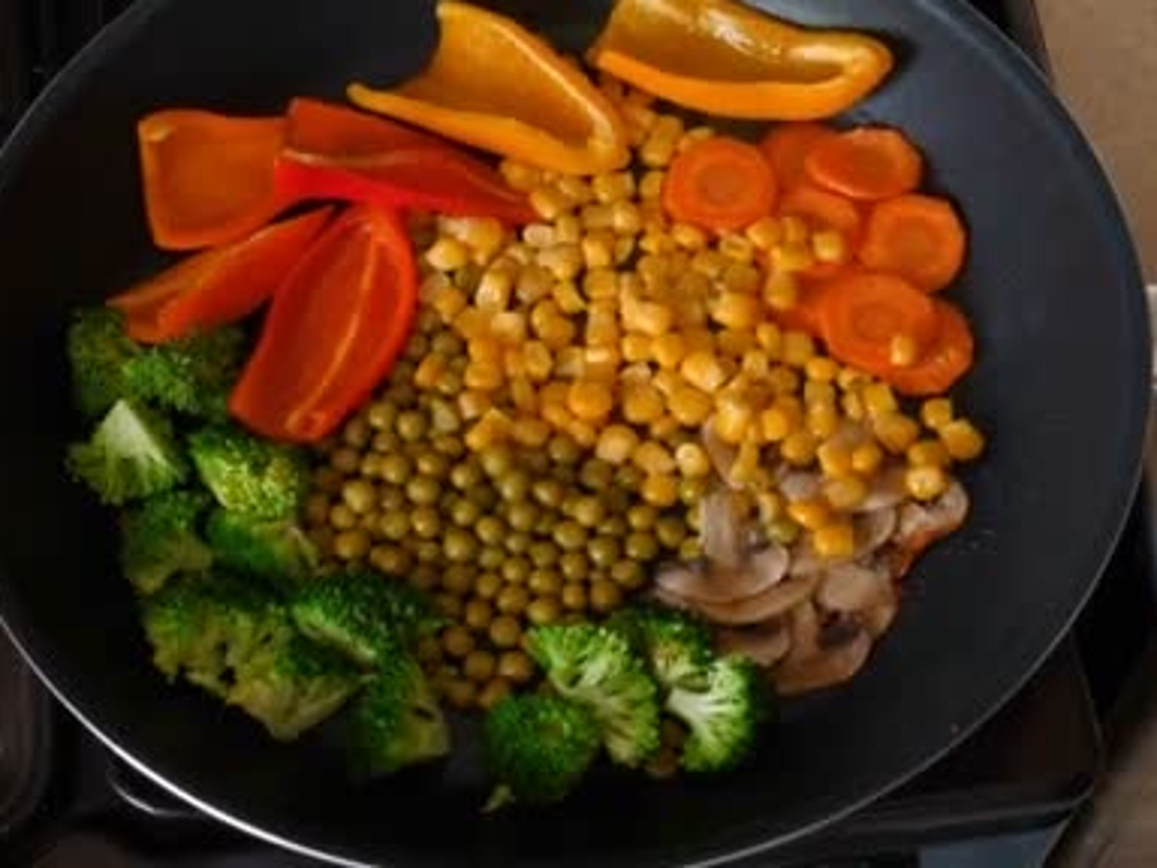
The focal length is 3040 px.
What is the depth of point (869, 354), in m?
0.708
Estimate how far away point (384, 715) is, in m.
0.651
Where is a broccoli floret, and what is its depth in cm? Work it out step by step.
Pixel: (363, 613)
Opposite edges: (290, 601), (438, 625)
Size in the image = √((438 - 290)² + (625 - 601)²) = 150 px
Actual size ≈ 3.2 cm
Depth = focal length · actual size / size in the image = 3040 · 3.2 / 150 = 64.9 cm
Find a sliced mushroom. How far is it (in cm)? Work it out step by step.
Pixel: (757, 604)
Opposite edges: (703, 616), (815, 589)
Size in the image = √((815 - 703)² + (616 - 589)²) = 115 px
Actual size ≈ 2.6 cm
Depth = focal length · actual size / size in the image = 3040 · 2.6 / 115 = 68.7 cm
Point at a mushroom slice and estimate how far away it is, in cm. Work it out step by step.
Pixel: (724, 577)
Opposite edges: (658, 586), (790, 565)
Size in the image = √((790 - 658)² + (586 - 565)²) = 134 px
Actual size ≈ 3.0 cm
Depth = focal length · actual size / size in the image = 3040 · 3.0 / 134 = 68.1 cm
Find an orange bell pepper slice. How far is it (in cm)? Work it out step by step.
Pixel: (730, 52)
Opposite edges: (607, 25), (878, 82)
Size in the image = √((878 - 607)² + (82 - 25)²) = 277 px
Actual size ≈ 6.7 cm
Depth = focal length · actual size / size in the image = 3040 · 6.7 / 277 = 73.5 cm
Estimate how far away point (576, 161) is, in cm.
72.9
